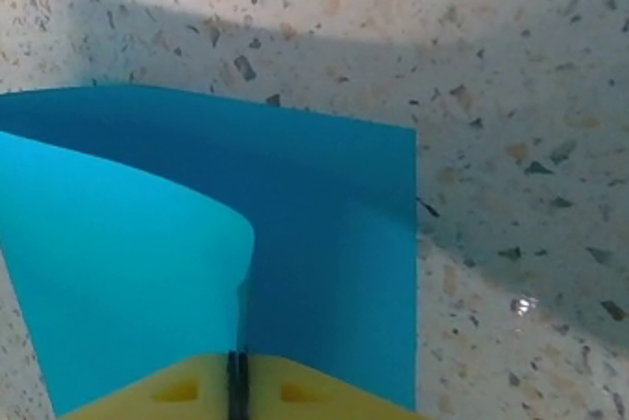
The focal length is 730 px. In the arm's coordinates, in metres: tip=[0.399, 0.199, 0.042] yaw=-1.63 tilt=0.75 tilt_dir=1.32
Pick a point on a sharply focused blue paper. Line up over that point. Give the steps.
Sharply focused blue paper: pixel (174, 226)
Where the gripper would land: (346, 315)
Gap right in the image ~ -0.029 m
Gap up in the image ~ 0.007 m
Image right, in the arm's axes = (cos(yaw), sin(yaw)) = (cos(-1.63), sin(-1.63)) = (-0.059, -0.998)
Image up, in the arm's axes = (-sin(yaw), cos(yaw)) = (0.998, -0.059)
Move = gap right * image right + gap up * image up = -0.029 * (-0.059, -0.998) + 0.007 * (0.998, -0.059) = (0.009, 0.029) m
New position = tip + move = (0.399, 0.199) + (0.009, 0.029) = (0.408, 0.228) m
Length of the move = sqrt(0.009**2 + 0.029**2) = 0.030 m
Lined up to begin with (within 0.02 m)? 0.030 >= 0.02, so no
